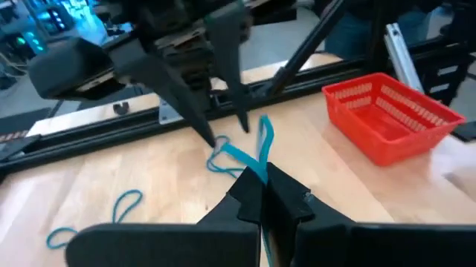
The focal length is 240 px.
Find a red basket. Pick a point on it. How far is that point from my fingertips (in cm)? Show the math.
Where the fingertips would meet: at (262, 178), depth ≈ 11.0 cm
Red basket: at (394, 122), depth ≈ 38.1 cm
Ahead = object depth - fingertip depth = 38.1 - 11.0 = 27.1 cm
Right of the fingertips ≈ 23.6 cm
Down from the fingertips ≈ -4.2 cm
Straight-line distance = √(ahead² + right² + down²) = √(27.1² + 23.6² + (-4.2)²) = 36.2 cm
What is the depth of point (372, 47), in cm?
45.3
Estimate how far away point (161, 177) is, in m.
0.363
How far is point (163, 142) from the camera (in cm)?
42.9
